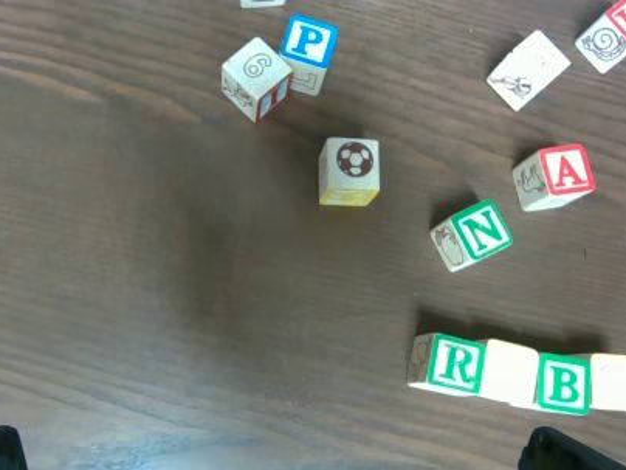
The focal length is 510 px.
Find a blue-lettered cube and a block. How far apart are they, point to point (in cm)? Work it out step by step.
Blue-lettered cube: at (312, 36), depth ≈ 29.6 cm
Block: at (535, 62), depth ≈ 30.7 cm
Offset in the image plane ≈ 13.8 cm
Depth offset = 30.7 − 29.6 = 1.1 cm
Straight-line distance = √(offset in the image plane² + depth offset²) = √(13.8² + 1.1²) = 13.8 cm
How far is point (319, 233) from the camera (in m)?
0.306
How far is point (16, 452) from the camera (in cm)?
9.5
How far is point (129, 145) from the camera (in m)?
0.306
